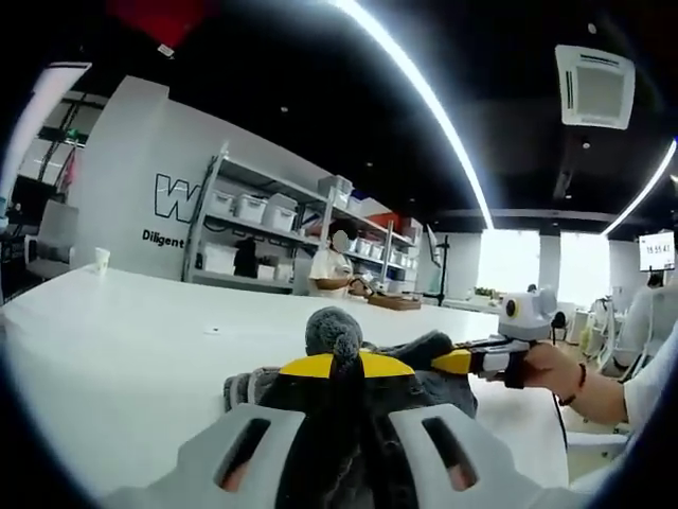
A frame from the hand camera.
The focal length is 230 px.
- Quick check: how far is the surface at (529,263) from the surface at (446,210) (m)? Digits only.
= 2.69
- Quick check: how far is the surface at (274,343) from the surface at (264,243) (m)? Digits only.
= 2.62
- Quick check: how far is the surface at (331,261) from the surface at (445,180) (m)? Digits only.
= 2.97
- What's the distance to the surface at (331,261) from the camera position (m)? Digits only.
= 1.72
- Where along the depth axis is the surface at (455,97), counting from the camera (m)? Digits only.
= 1.76
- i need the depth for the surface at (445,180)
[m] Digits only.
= 3.54
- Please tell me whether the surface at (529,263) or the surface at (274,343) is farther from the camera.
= surface at (529,263)
